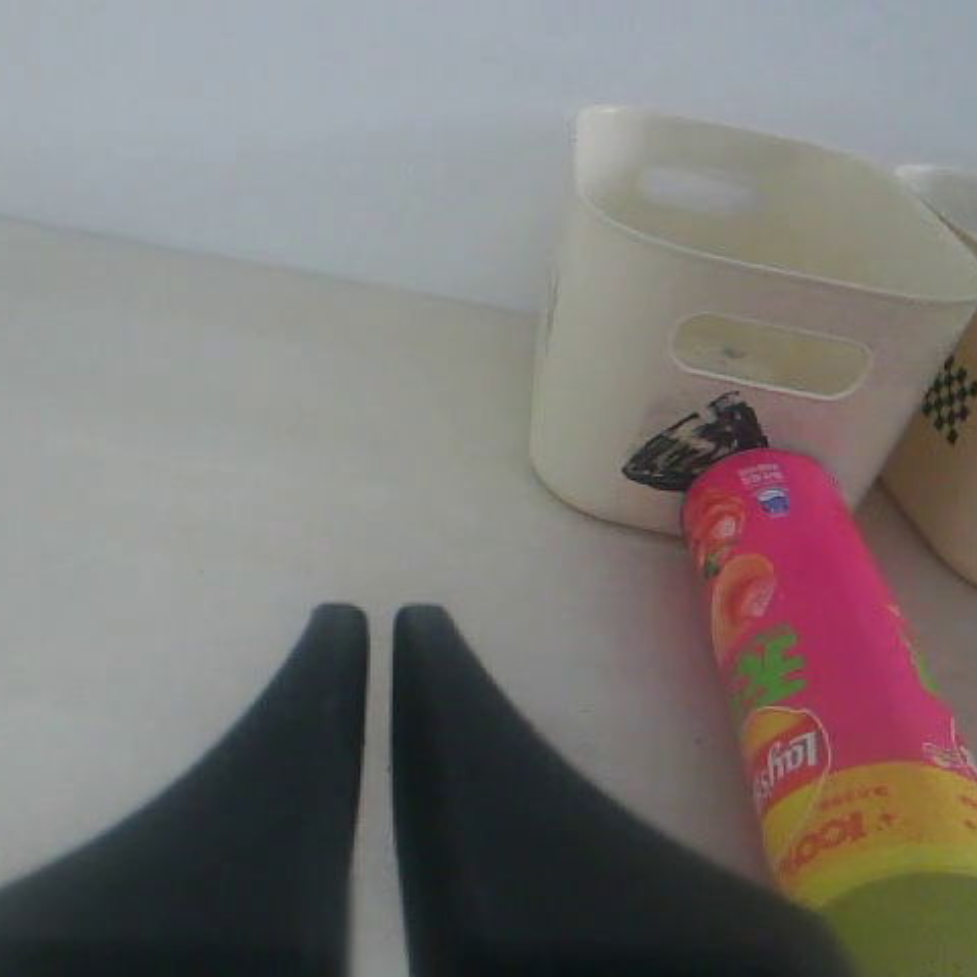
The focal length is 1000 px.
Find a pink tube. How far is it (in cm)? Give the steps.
Location: (817, 715)
Endpoints: (751, 788), (933, 693)
Size in the image = sqrt((933 - 751)**2 + (788 - 693)**2) = 205 px
True size ~ 6.3 cm
Distance = focal length * true size / size in the image = 1000 * 6.3 / 205 = 30.7 cm
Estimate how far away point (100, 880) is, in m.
0.061
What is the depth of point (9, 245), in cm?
63.8
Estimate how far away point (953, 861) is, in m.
0.259
